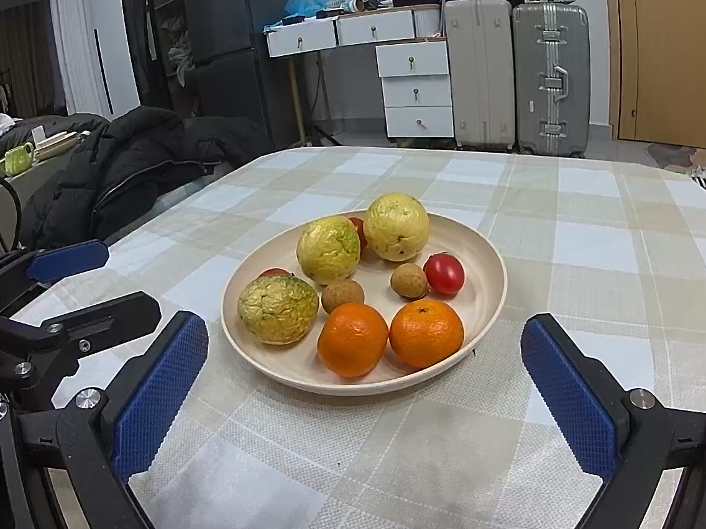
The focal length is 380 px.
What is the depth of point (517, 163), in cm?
51.6
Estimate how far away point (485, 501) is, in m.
0.138
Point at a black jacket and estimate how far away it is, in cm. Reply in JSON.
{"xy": [151, 151], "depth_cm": 80.7}
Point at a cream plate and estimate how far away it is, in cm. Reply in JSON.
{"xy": [296, 367], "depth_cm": 23.3}
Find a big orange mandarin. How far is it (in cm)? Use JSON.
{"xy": [427, 330], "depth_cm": 20.9}
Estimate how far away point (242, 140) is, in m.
1.091
